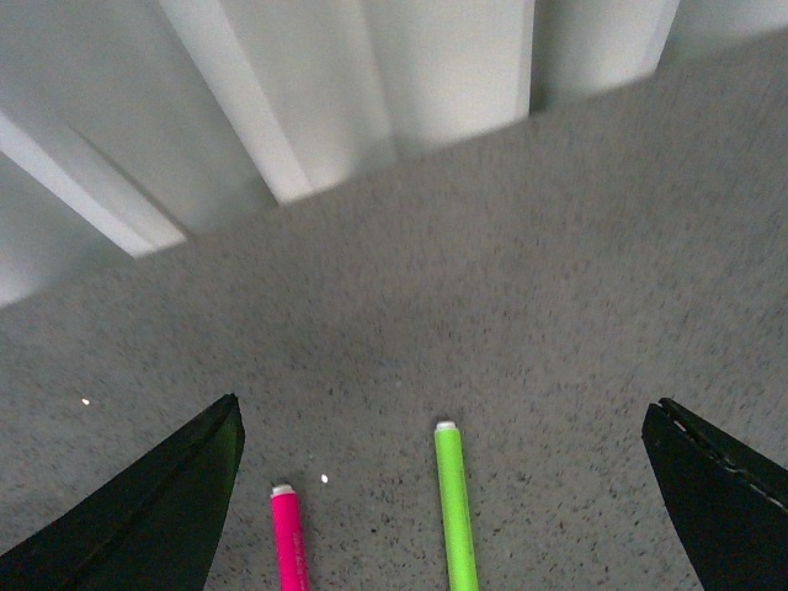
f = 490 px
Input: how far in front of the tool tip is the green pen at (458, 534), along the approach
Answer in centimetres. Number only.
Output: 9.8
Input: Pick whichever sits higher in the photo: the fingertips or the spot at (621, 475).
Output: the fingertips
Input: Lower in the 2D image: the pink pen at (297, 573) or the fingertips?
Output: the pink pen at (297, 573)
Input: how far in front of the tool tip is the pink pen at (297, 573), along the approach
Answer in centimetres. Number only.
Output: 9.0
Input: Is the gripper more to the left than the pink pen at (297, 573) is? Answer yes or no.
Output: no
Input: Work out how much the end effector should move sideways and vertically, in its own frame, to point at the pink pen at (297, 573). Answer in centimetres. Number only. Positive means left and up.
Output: (6.5, -21.0)
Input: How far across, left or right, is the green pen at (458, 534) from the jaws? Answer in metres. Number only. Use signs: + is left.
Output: -0.028
